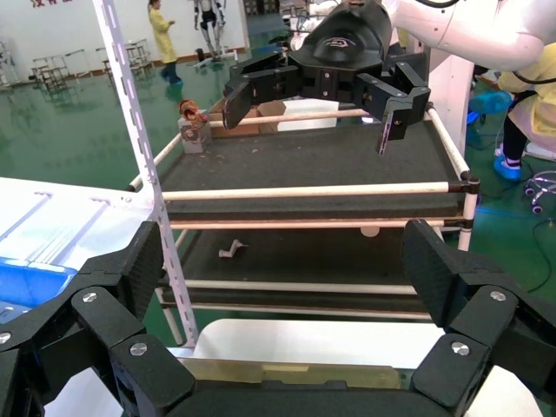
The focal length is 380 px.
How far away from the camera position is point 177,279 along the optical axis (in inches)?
29.67

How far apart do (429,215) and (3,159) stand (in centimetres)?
431.1

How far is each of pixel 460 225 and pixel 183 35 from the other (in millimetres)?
5916

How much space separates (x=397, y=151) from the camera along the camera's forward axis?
1.387 metres

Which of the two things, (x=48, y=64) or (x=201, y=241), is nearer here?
(x=201, y=241)

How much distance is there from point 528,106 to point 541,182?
88.9 cm

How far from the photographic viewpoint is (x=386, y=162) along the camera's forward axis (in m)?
1.328

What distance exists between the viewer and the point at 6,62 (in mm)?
5732

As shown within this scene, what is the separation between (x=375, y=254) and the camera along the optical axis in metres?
1.490

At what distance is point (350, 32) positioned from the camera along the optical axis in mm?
331

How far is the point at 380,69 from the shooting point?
0.316 meters

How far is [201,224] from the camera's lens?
3.986ft

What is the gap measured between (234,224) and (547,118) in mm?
1699

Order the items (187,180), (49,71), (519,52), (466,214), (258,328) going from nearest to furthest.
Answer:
(519,52) → (258,328) → (466,214) → (187,180) → (49,71)

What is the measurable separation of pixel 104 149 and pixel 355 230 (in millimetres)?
3343

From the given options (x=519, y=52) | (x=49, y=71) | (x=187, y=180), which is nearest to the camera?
(x=519, y=52)

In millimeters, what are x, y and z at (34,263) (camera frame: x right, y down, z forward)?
(-281, 64, 418)

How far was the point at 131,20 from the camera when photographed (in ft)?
17.829

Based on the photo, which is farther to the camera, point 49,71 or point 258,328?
point 49,71

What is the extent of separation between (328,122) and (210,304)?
0.990 meters

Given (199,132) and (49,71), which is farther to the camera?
(49,71)

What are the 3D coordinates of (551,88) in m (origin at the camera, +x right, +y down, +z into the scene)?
(1.283, -0.566, 1.838)

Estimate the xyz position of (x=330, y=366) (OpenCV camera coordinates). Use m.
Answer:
(0.090, 0.272, 0.652)
